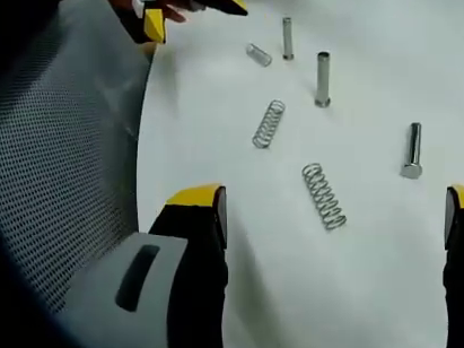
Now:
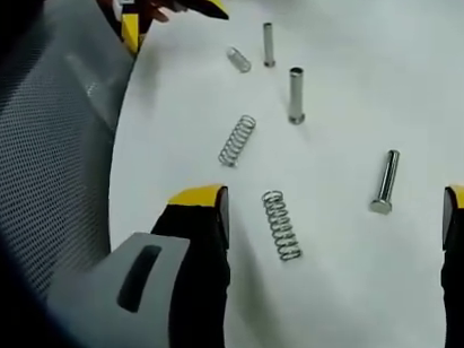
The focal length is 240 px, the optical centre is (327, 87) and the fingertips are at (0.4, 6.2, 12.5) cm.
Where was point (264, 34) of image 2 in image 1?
[284, 28]
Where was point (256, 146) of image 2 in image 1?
[288, 128]
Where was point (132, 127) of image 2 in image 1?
[157, 123]
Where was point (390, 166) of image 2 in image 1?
[415, 136]
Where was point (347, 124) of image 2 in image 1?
[369, 105]
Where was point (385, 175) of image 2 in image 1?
[412, 144]
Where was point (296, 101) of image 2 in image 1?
[323, 84]
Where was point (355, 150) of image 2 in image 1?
[379, 126]
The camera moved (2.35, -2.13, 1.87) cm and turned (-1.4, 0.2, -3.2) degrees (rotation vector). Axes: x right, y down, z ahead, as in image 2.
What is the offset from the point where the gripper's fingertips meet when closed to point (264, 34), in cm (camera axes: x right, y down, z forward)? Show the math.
In image 1: (284, 28)
Lens distortion: small
Without the rotation = (284, 28) rotated by (1.4, -0.2, 3.2) degrees = (286, 19)
Shift in x = 286 − 264 = 22 px
Pixels from centre = 286 − 327 = -41 px
Depth = (focal length × move right − pixels from centre × move ahead) ÷ shift = (240 × 2.35 − (-41) × 1.87) ÷ 22 = (564 − (-76.67)) ÷ 22 = 640.67 ÷ 22 = 29.1 cm
Right of the camera ≈ -7.9 cm
Down from the camera ≈ -6.8 cm
From the fingertips = (right, down, depth) − fingertips = (-7.9, -6.8, 29.1) − (0.4, 6.2, 12.5) = (-8.3, -13.0, 16.6) cm
Would the fingertips close on that exact spot? no
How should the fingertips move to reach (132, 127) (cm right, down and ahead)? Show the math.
In image 1: (157, 123)
Lens distortion: too large to triangulate
Estimated depth ≈ 20.1 cm
Right of the camera ≈ -21.8 cm
Down from the camera ≈ 4.4 cm
From the fingertips = (right, down, depth) − fingertips = (-21.8, 4.4, 20.1) − (0.4, 6.2, 12.5) = (-22.2, -1.8, 7.6) cm
Would the fingertips close on that exact spot? no
